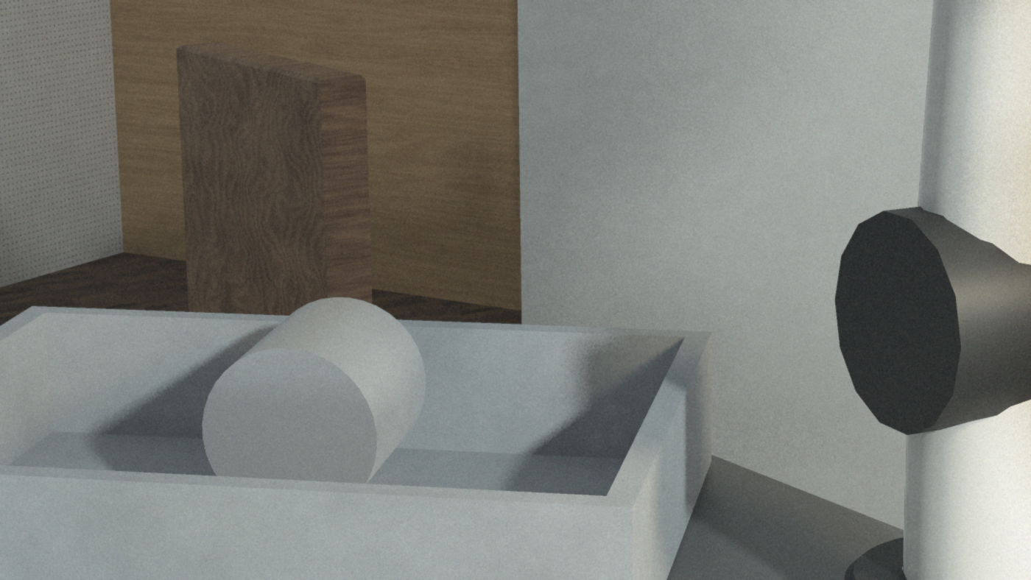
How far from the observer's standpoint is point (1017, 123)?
0.956 metres

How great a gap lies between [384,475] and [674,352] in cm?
17.3

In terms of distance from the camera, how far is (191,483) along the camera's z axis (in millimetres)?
1054

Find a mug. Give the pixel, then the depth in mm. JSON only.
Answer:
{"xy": [317, 397], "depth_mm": 1157}

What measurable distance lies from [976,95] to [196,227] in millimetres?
1658

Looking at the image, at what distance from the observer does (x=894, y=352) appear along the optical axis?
3.282 ft

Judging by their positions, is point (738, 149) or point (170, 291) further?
point (170, 291)

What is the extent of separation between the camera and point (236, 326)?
1.340 metres

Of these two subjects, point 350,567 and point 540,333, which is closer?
point 350,567

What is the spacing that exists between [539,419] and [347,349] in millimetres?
177

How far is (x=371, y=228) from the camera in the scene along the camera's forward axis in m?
5.287

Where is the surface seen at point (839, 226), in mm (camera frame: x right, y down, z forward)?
(186, -37, 1349)

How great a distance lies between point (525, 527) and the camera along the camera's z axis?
1026 millimetres

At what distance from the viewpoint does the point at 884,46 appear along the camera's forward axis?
4.251ft

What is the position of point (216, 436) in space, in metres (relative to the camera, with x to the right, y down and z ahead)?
(-0.149, 0.073, 1.172)

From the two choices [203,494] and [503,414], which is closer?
[203,494]

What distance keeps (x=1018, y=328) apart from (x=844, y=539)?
259 millimetres

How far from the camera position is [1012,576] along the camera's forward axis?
1009 mm
